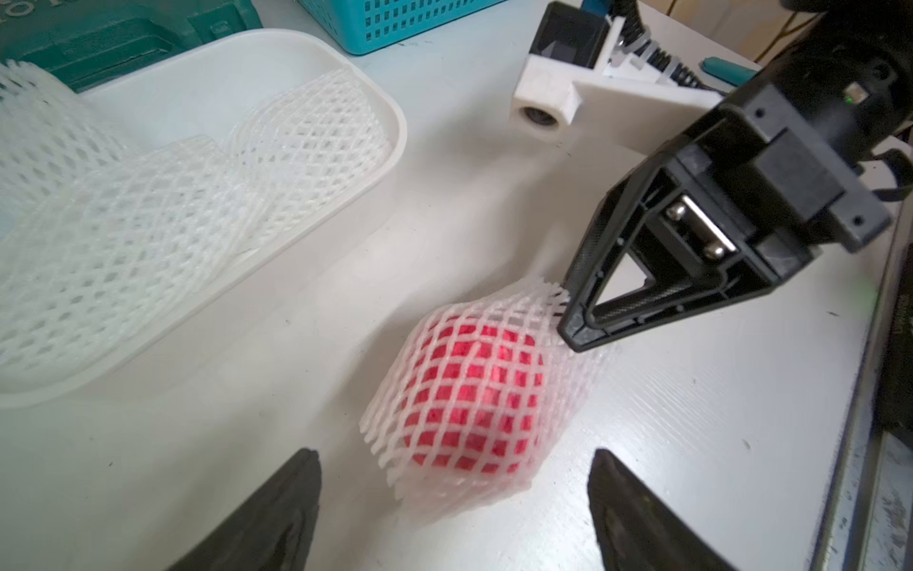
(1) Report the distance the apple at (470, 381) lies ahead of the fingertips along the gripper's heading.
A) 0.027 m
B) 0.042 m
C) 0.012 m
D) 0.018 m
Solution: B
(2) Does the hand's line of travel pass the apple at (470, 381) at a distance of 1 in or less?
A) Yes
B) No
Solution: A
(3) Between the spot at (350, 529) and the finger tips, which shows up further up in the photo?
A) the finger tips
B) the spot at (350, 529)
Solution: A
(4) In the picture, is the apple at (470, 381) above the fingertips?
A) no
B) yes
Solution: B
